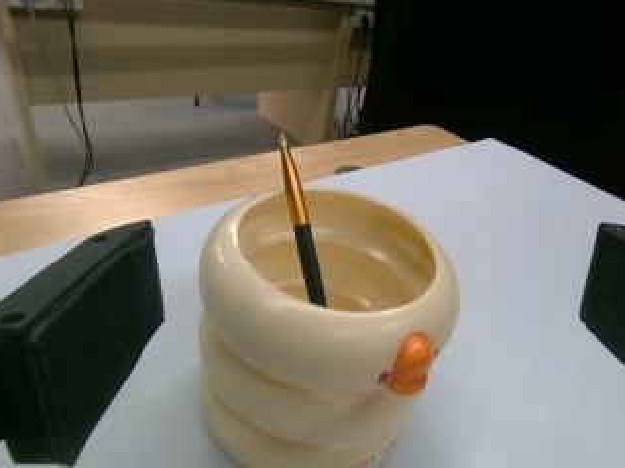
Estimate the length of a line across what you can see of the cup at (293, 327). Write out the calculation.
True size ≈ 9.7 cm
Edges: (199, 327), (453, 327)
Apparent size = 453 − 199 = 254 px
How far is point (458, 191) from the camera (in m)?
0.444
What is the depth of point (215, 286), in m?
0.146
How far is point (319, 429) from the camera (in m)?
0.154
